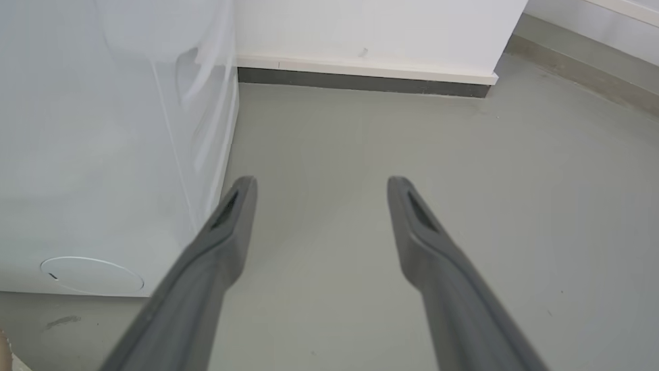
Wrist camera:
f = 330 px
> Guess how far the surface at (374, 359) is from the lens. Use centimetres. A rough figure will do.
46 centimetres
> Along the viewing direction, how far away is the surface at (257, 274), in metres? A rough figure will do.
0.52 metres
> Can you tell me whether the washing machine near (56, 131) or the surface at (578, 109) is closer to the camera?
the washing machine near (56, 131)
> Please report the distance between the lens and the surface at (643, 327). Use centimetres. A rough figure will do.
54 centimetres
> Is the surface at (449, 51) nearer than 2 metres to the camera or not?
yep
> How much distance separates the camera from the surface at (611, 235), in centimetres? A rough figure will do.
67 centimetres
